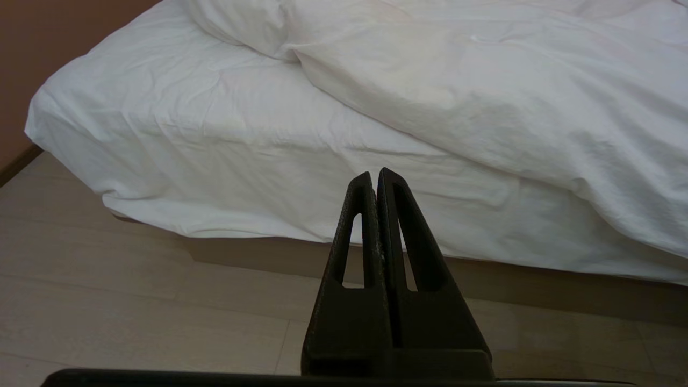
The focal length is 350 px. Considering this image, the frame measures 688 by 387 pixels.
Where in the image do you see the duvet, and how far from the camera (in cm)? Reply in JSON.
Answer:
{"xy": [483, 97], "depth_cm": 49.0}

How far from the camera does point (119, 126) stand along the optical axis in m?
0.641

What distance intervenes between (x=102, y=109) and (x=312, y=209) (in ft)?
1.406

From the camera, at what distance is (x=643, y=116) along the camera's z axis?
456mm

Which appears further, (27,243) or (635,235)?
(27,243)

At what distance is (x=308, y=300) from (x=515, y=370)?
52.8 cm

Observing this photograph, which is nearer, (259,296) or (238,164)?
(238,164)

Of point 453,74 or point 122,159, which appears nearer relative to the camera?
point 453,74

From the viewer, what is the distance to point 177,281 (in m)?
1.004

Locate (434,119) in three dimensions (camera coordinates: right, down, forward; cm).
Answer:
(12.9, -11.5, 51.3)

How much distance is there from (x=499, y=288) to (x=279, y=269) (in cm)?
59.2

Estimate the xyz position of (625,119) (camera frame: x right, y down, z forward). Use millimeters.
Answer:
(369, -105, 462)

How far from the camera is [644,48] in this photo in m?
0.505

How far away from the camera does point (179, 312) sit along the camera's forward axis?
37.03 inches

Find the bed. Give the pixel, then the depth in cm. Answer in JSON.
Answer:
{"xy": [188, 140], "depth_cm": 62.3}

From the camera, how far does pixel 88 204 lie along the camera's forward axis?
1.207 metres

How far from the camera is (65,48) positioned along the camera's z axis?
4.868 ft

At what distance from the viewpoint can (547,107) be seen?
471mm

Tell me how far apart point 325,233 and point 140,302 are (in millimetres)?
647
